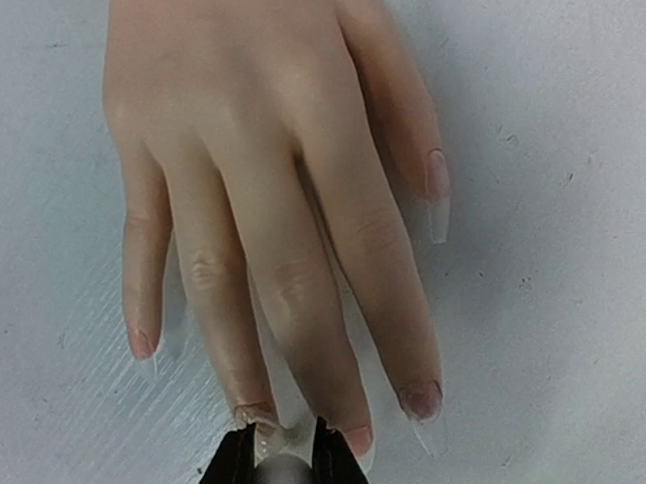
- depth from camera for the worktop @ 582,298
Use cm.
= 12.5
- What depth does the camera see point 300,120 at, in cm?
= 9.9
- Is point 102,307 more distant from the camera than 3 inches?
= yes
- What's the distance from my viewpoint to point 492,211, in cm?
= 12.9
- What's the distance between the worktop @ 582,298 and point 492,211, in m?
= 0.041
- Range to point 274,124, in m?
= 0.098
